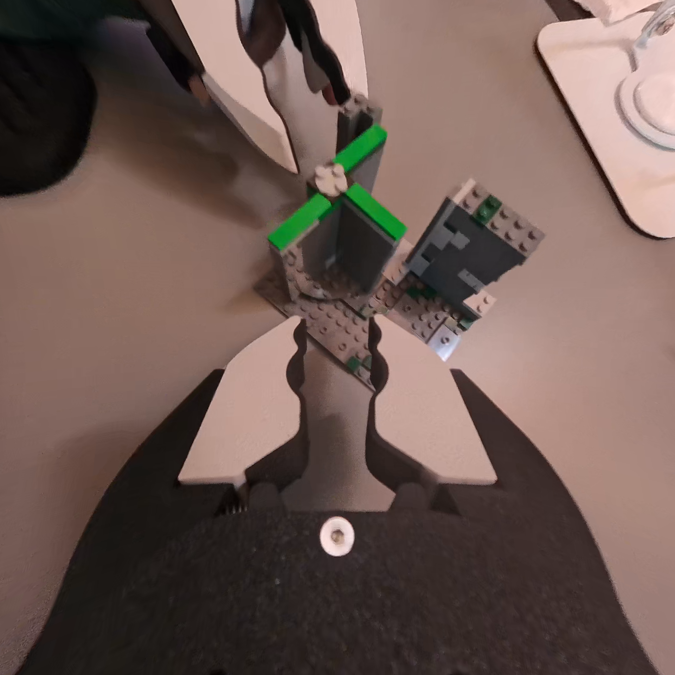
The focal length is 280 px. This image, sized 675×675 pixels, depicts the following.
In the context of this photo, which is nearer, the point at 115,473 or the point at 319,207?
the point at 319,207

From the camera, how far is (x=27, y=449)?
0.528 feet

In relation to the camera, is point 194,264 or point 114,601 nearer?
point 114,601

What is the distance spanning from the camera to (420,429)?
0.073 m

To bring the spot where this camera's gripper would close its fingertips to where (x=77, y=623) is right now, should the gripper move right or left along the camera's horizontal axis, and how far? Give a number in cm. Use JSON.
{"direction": "left", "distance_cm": 4.0}

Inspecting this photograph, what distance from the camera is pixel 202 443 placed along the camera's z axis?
0.070 m

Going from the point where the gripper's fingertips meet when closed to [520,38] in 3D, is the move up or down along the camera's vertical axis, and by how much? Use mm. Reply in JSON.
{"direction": "up", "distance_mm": 271}

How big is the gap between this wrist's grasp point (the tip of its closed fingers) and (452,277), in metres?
0.081

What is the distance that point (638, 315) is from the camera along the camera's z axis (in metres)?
0.212

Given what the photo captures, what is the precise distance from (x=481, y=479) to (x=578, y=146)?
31.8 cm

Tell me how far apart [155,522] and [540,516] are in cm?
7.5

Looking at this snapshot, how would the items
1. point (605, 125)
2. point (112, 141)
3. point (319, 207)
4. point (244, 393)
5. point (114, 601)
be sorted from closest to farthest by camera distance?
point (114, 601)
point (244, 393)
point (319, 207)
point (112, 141)
point (605, 125)

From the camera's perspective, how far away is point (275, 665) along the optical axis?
0.121 ft

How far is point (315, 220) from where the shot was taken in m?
0.127

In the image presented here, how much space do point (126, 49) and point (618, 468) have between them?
18.64 inches

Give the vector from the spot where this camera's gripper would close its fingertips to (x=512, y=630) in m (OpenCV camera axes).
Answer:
(0.025, 0.050, -0.104)

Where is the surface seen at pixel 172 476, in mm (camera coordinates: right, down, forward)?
(-36, 31, 62)

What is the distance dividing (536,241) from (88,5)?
30.1 centimetres

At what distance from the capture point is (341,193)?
128 millimetres

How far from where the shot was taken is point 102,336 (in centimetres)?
17.7

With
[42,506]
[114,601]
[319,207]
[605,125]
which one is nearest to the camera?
[114,601]

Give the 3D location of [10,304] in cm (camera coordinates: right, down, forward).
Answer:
(-20.4, -2.0, 17.7)

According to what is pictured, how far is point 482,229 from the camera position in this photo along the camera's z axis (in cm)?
13.3

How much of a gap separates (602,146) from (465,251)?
0.696ft

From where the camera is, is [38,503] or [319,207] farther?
[38,503]

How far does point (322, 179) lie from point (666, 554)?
301mm

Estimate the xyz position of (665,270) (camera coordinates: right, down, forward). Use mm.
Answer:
(258, -53, 223)
